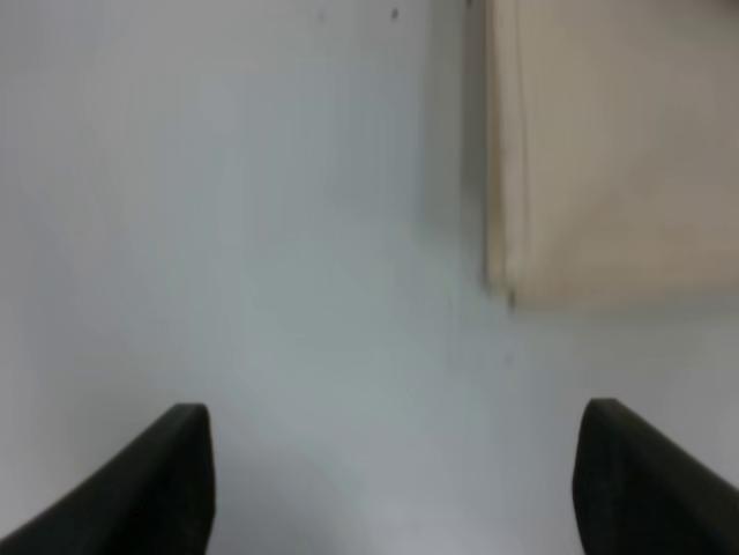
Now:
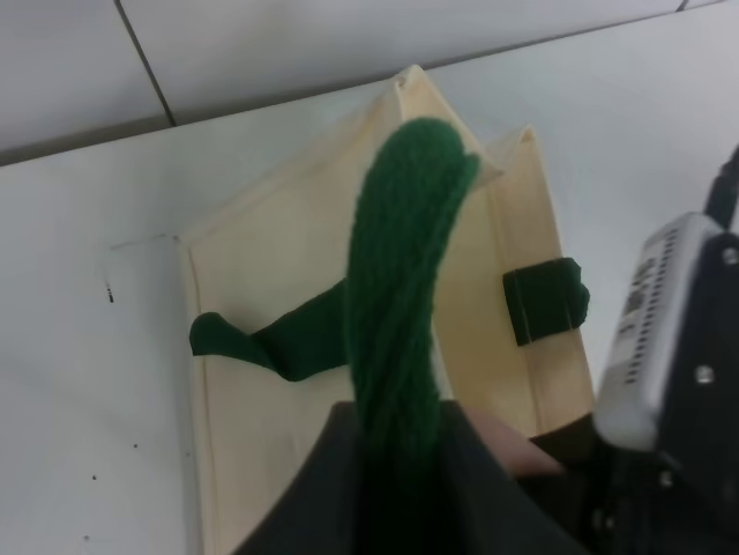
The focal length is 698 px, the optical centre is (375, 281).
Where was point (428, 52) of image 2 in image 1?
out of view
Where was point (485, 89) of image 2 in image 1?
out of view
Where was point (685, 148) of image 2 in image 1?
out of view
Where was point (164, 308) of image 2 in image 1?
out of view
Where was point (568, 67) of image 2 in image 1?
out of view
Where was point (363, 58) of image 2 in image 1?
out of view
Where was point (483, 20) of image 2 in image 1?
out of view
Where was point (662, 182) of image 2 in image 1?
out of view
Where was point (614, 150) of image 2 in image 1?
out of view
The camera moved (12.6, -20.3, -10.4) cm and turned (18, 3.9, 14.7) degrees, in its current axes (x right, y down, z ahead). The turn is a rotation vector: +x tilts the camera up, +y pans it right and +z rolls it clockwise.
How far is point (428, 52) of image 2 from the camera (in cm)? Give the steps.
Same point in image 1: out of view, so can't triangulate
Estimated depth ≈ 49.6 cm
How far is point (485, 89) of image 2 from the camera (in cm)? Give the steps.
Same point in image 1: out of view, so can't triangulate
Estimated depth ≈ 50.4 cm
